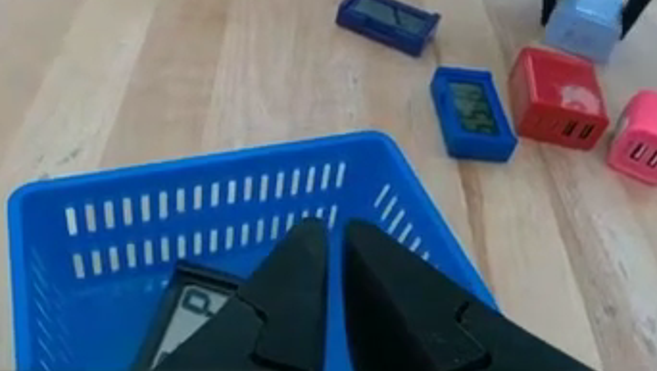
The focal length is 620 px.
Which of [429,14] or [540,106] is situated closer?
[540,106]

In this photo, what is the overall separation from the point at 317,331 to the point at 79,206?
0.602ft

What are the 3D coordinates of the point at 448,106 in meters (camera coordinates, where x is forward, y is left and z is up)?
(0.363, -0.068, 0.046)

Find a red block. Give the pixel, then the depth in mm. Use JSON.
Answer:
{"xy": [558, 97], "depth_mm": 362}

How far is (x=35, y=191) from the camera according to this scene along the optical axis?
0.702 feet

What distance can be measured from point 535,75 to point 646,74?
0.426 ft

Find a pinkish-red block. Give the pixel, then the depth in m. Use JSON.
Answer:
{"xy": [650, 135], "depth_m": 0.348}

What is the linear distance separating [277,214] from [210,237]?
31mm

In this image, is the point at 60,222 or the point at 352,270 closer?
the point at 352,270

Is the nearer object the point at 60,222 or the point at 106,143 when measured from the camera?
the point at 60,222

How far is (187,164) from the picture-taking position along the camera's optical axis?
237mm

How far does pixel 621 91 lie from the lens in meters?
0.43

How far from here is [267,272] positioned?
0.273ft

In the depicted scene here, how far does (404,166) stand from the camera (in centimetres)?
25.9

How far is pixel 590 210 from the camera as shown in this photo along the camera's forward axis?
346mm

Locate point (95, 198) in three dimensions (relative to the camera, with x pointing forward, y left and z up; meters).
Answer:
(0.228, 0.088, -0.005)

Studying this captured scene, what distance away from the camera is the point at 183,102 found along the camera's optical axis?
0.34 m

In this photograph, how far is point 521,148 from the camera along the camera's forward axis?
37.0cm

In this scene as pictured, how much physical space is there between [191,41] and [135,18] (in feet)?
0.14
